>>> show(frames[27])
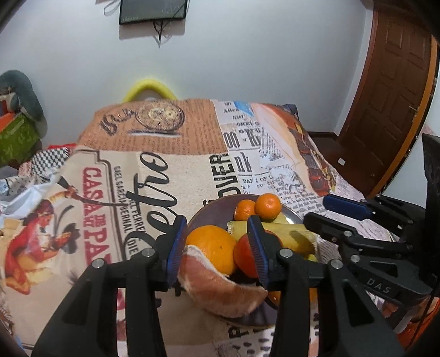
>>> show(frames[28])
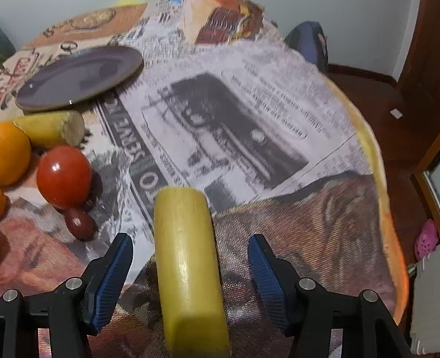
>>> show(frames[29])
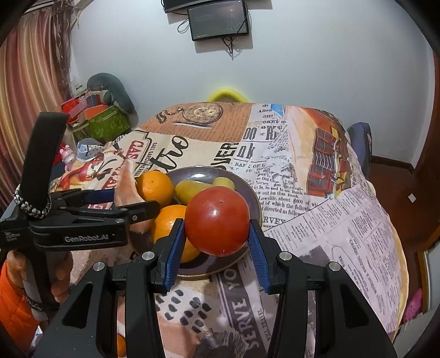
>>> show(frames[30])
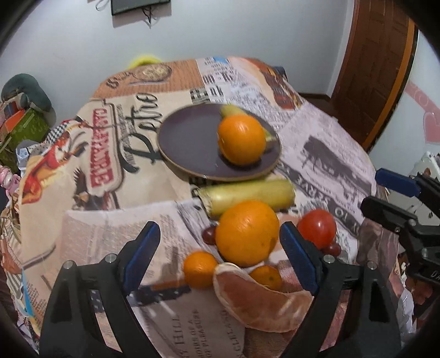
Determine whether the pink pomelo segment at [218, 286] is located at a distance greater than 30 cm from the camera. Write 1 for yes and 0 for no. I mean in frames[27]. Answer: 0
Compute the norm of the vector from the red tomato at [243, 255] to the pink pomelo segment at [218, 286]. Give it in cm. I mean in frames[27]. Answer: 3.7 cm
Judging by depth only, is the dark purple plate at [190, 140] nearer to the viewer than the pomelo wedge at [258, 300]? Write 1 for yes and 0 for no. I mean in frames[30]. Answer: 0
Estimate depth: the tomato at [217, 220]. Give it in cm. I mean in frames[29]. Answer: 9.9 cm
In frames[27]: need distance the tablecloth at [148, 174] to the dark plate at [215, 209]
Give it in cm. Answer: 14.6 cm
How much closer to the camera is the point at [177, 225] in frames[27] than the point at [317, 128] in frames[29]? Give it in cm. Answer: 26.4 cm
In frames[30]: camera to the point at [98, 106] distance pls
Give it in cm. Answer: 31.7 cm
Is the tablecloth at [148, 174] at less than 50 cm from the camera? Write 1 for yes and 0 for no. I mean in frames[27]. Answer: 1
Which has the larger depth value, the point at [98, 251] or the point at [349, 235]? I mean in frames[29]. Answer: the point at [98, 251]
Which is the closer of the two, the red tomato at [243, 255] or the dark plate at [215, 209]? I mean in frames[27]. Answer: the red tomato
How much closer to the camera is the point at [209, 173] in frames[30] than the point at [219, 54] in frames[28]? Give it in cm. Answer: 8.8 cm
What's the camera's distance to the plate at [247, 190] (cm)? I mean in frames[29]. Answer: 26.0 cm
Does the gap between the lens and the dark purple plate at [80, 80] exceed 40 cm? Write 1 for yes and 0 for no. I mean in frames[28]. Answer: 0
